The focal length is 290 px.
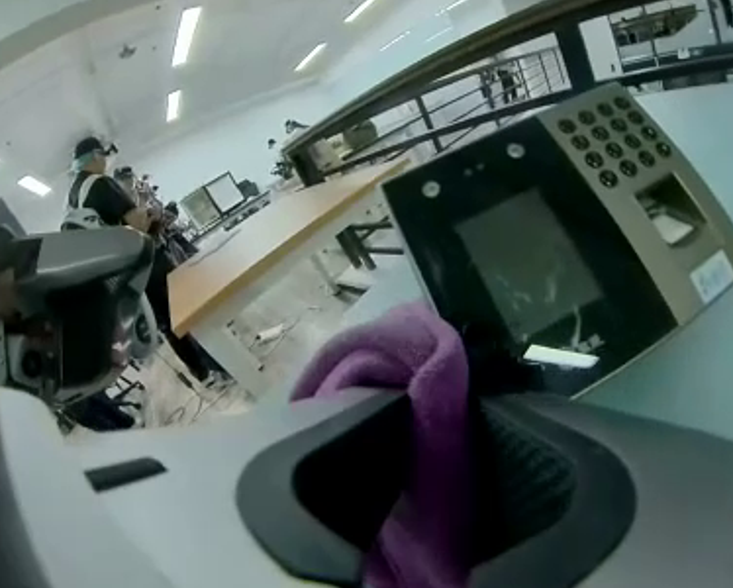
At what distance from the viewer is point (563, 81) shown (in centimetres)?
389.8

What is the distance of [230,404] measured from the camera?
6.246ft

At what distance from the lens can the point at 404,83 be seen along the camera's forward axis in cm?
79.8

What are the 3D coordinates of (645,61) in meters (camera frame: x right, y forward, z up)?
(5.712, 3.173, 4.733)

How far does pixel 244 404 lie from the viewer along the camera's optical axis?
1844mm

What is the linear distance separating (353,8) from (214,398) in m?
5.608

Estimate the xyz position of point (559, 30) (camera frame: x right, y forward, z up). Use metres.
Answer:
(0.408, 0.399, 0.583)

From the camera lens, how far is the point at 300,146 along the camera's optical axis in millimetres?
1474

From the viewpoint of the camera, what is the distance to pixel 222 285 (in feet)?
2.243

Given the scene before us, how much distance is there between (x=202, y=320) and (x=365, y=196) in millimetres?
519

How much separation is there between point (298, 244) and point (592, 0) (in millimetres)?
881

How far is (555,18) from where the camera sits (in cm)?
37.8

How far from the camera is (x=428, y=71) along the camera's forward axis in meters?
0.709

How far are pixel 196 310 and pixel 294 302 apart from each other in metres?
1.822

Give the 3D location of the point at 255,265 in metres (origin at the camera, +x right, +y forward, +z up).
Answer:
(-0.256, 0.689, 0.060)

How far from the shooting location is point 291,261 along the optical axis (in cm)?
73.8
